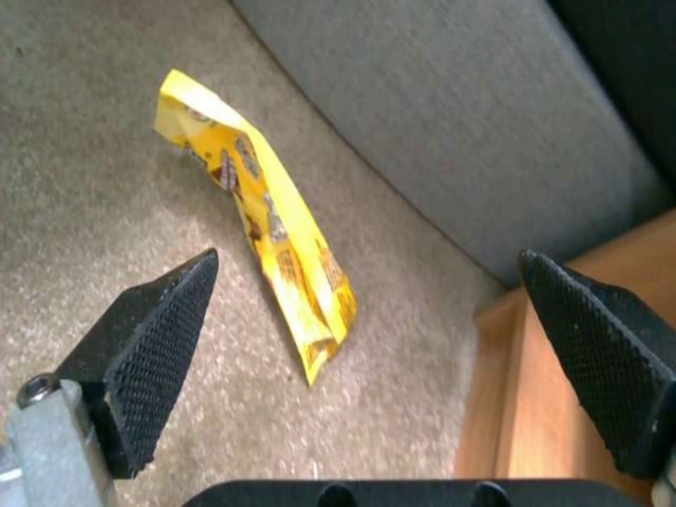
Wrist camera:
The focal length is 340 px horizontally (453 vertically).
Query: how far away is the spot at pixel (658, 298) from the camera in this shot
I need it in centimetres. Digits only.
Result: 26.8
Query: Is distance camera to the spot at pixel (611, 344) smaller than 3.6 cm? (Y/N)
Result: N
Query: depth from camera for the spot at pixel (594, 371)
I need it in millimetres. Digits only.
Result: 84
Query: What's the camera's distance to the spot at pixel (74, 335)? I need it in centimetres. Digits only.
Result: 22.4
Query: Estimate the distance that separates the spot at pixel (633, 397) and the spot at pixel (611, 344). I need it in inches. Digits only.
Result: 0.4
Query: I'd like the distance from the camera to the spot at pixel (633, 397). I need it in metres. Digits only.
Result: 0.074
